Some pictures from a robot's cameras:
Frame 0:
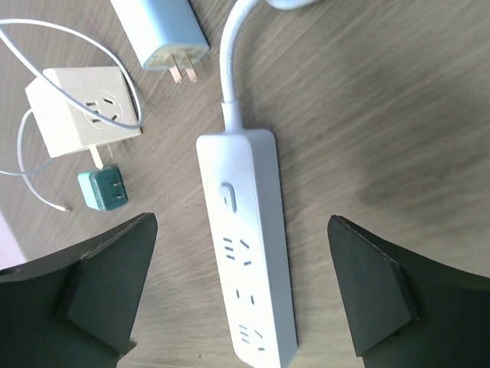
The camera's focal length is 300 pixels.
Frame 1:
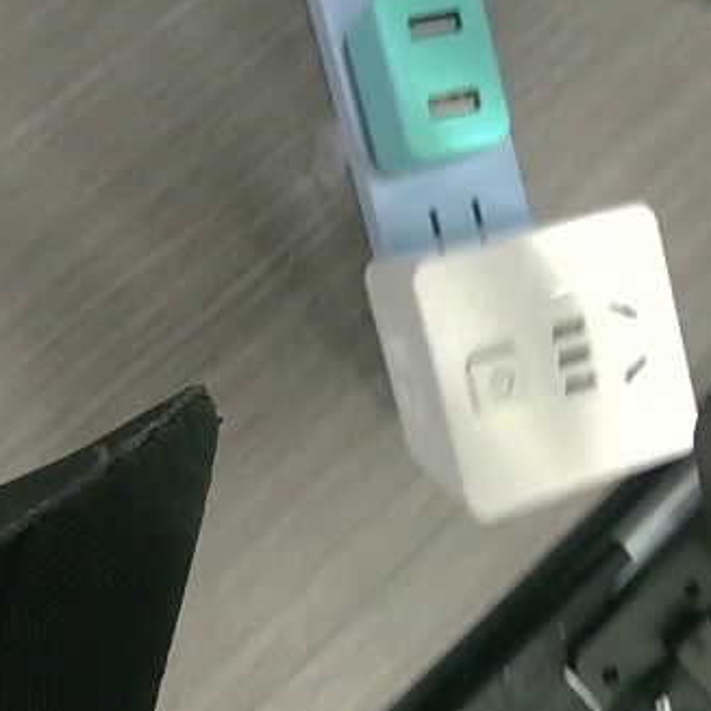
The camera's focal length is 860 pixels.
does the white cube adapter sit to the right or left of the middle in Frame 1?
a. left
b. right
b
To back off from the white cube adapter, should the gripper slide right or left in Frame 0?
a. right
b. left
a
